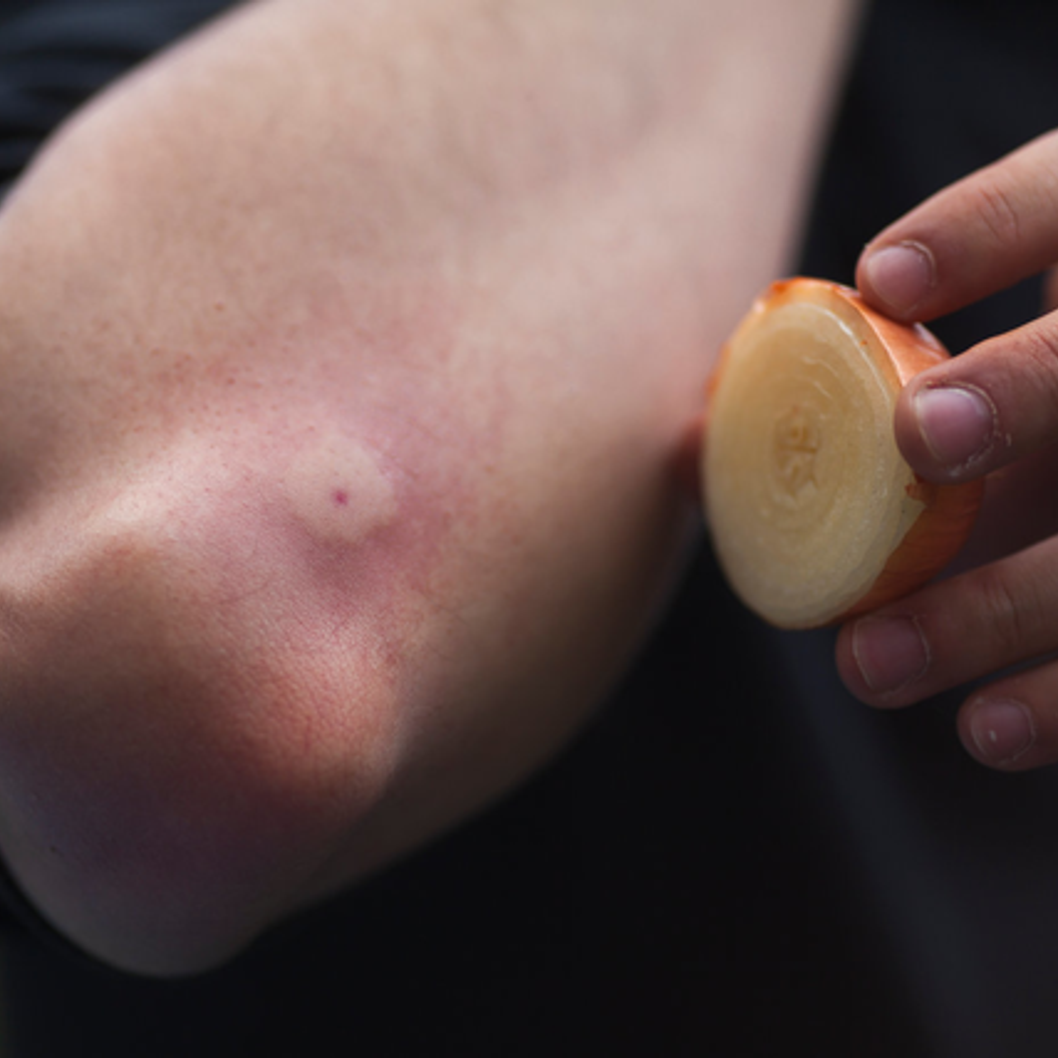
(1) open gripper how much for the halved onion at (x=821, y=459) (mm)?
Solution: 57
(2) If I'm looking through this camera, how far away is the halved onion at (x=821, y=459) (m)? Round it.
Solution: 0.28
